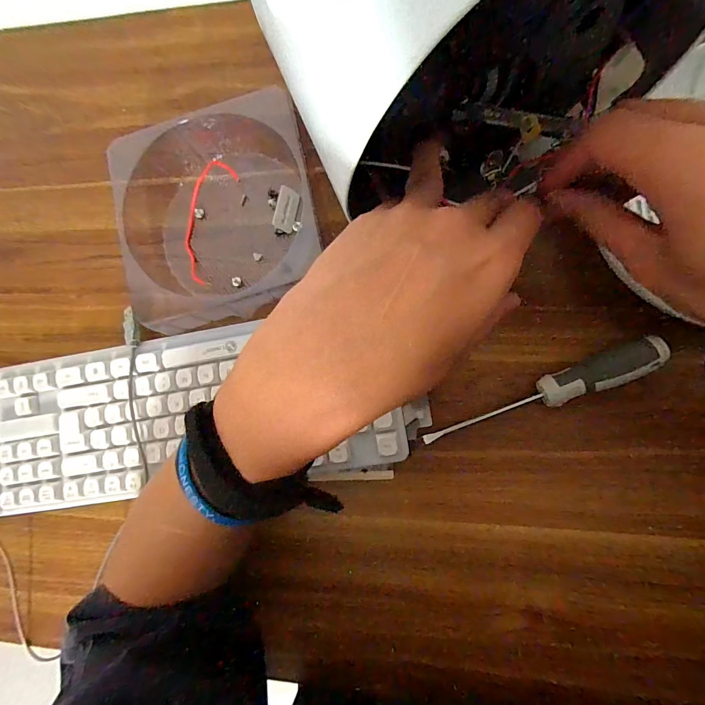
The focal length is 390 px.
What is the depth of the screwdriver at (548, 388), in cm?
29.2
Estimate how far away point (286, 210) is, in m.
0.34
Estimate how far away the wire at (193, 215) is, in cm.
35.2
